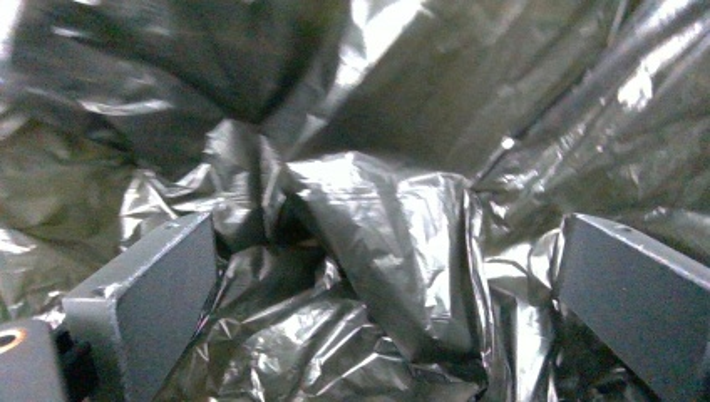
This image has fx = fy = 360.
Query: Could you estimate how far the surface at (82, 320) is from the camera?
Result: 5.6cm
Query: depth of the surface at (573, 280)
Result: 9.2cm
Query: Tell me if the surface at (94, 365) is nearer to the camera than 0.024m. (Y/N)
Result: N
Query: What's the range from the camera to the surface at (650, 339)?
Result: 7.2cm
